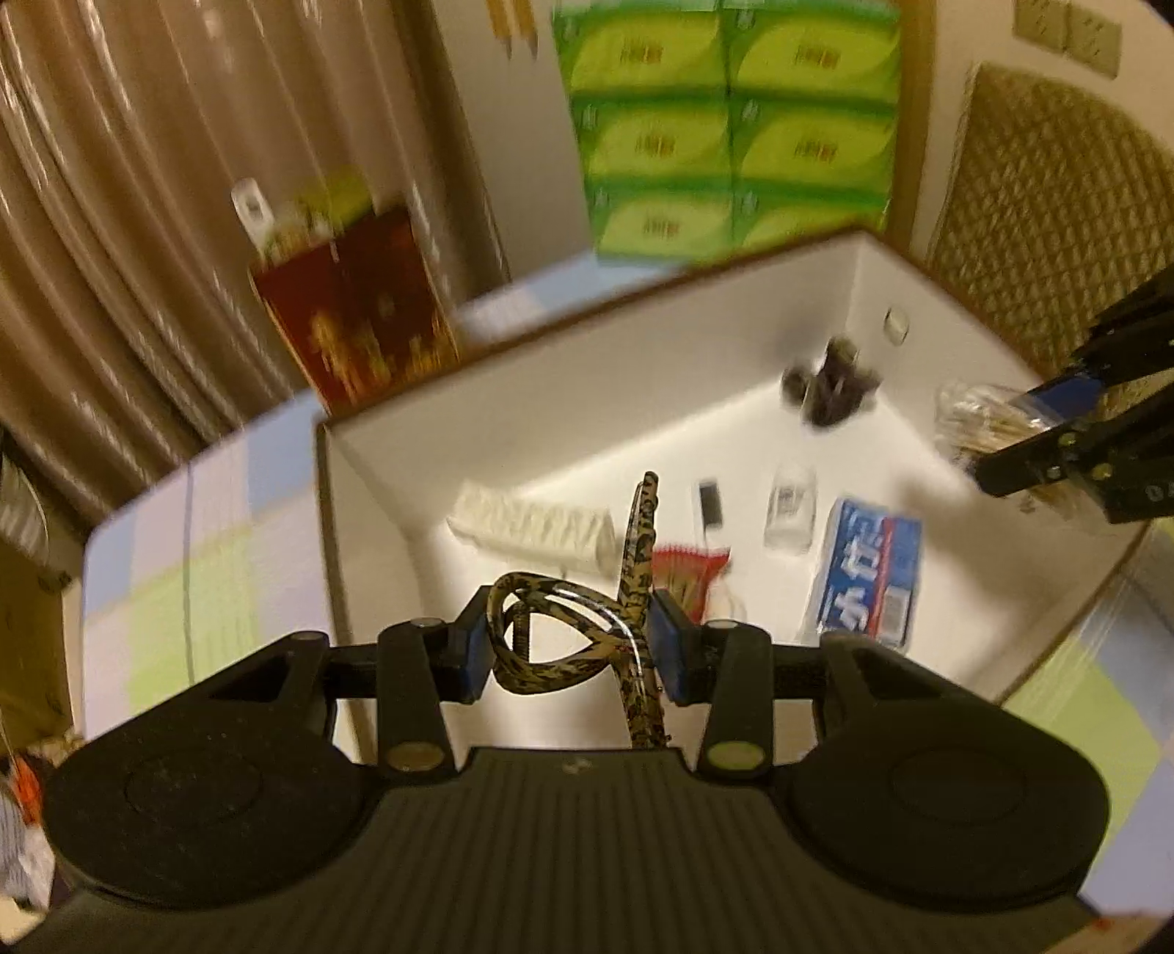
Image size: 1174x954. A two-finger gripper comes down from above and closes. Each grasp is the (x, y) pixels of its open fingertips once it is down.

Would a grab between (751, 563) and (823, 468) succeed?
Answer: Yes

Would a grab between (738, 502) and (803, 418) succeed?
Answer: No

